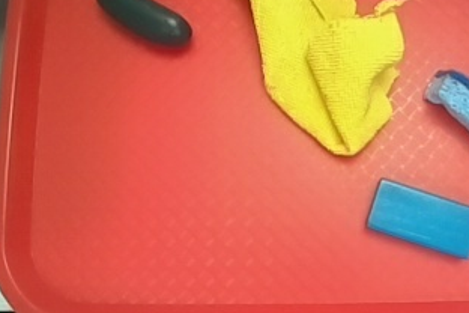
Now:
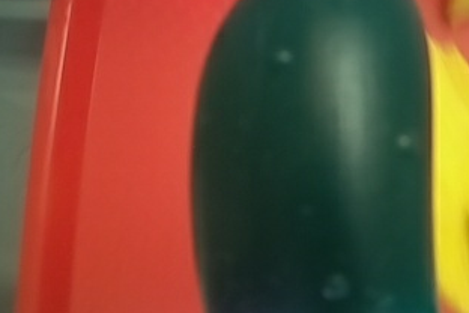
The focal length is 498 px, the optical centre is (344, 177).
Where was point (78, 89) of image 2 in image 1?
[35, 23]
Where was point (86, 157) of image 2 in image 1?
[42, 71]
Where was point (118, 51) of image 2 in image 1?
out of view
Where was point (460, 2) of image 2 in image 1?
out of view
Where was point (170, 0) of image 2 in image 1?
out of view
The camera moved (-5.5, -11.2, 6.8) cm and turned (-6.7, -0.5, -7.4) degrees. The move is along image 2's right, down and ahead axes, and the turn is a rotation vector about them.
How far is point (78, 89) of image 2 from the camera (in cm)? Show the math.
Match in image 1: (35, 23)
Lens distortion: too large to triangulate
Estimated depth ≈ 21.1 cm
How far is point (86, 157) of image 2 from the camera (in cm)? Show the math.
Match in image 1: (42, 71)
Lens distortion: too large to triangulate
Estimated depth ≈ 21.6 cm
